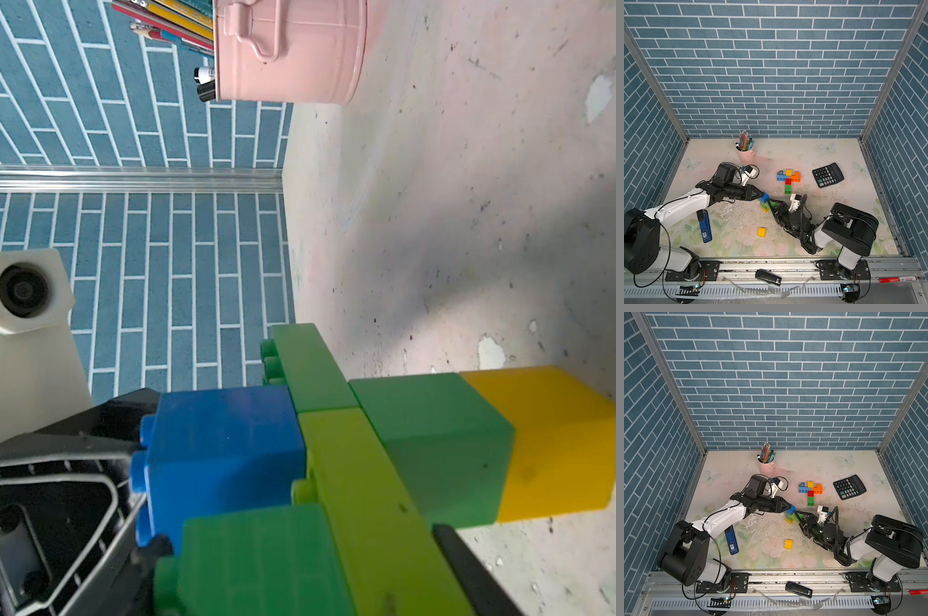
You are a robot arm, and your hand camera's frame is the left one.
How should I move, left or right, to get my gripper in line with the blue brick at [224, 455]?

left

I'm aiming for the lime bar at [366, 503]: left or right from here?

right

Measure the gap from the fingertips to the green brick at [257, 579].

2.6 centimeters

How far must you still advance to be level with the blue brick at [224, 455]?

1.2 centimeters

